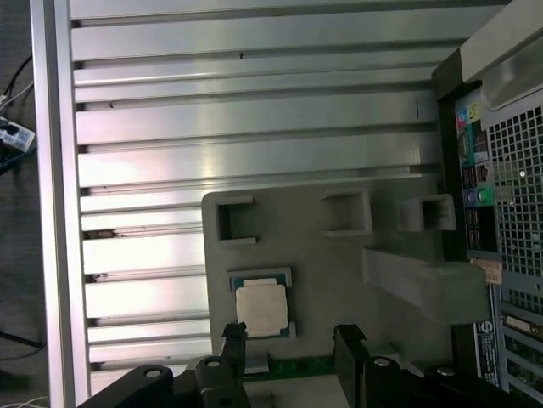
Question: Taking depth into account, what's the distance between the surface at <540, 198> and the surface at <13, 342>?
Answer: ~55.9 in

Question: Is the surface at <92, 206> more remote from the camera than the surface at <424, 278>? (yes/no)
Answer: yes

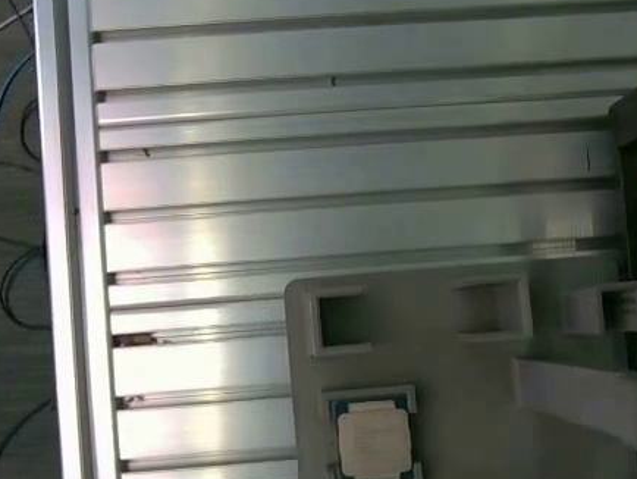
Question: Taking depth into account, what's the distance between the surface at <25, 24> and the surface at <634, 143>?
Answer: ~48.6 in

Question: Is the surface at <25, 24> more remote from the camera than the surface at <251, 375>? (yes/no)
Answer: yes

